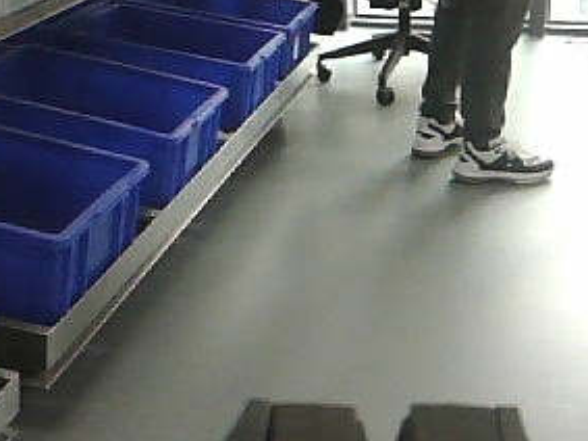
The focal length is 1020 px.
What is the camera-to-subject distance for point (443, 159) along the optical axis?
2.889 m

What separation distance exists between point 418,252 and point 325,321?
0.380 metres

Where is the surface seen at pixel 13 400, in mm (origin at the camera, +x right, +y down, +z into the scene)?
(-397, 256, 1482)

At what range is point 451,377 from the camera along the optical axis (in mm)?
1841

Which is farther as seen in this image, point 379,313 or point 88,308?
point 379,313

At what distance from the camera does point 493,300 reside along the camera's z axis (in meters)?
2.102

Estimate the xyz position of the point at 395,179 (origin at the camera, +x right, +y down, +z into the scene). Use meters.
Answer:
(0.273, -0.108, 2.752)

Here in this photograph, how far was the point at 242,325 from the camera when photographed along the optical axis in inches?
80.18

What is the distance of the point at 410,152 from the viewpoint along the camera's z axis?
294.5 centimetres

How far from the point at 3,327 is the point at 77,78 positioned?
0.853 m

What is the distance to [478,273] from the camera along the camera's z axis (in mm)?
2217

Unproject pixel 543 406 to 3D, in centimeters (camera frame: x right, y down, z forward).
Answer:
(42.9, 32.1, 174.8)

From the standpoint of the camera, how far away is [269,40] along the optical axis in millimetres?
2689

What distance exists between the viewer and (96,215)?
1656mm

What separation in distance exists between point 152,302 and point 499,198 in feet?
3.174

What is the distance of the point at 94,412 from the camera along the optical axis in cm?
177.4

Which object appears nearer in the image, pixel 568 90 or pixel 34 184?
pixel 34 184

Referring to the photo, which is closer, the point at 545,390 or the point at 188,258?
the point at 545,390

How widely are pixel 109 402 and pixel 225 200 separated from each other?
93.0cm

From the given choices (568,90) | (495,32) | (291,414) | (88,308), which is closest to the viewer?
(291,414)

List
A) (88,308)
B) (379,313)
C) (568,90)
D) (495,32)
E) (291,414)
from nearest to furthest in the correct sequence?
(291,414)
(88,308)
(379,313)
(495,32)
(568,90)

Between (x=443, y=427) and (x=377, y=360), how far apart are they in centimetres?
181.5

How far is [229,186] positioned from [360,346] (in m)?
0.903
